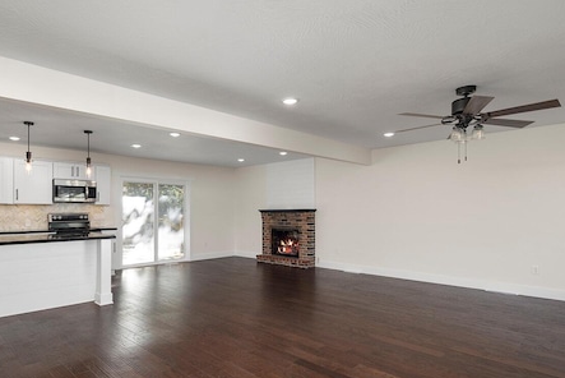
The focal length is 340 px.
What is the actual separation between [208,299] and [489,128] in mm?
5017

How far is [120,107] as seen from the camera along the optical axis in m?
3.31

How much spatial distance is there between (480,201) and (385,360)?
13.5 feet

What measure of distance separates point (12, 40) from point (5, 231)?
15.7 ft

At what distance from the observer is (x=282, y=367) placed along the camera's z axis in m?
2.90

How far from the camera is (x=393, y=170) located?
23.7 ft

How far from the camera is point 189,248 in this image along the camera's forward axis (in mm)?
8661

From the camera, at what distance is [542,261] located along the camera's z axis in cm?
577

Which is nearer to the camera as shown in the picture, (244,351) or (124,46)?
(124,46)

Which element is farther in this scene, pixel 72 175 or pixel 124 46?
pixel 72 175

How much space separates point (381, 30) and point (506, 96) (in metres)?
2.36

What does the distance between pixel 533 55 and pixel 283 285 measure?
4.51 m

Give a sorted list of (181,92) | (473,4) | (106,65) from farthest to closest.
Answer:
(181,92) → (106,65) → (473,4)

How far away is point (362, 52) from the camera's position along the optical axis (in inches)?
115

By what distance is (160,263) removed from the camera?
7949 millimetres

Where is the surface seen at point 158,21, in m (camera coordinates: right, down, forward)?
(-0.83, -1.10, 2.21)

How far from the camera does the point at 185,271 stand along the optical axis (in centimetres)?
715

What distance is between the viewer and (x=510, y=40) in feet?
9.44

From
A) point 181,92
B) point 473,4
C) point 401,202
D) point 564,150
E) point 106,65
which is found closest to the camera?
point 473,4

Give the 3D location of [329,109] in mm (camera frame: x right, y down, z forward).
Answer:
(540, -976, 4434)

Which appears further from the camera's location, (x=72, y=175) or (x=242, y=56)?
(x=72, y=175)

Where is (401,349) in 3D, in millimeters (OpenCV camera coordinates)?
(1121, 1571, 3441)

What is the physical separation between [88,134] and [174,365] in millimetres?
4117
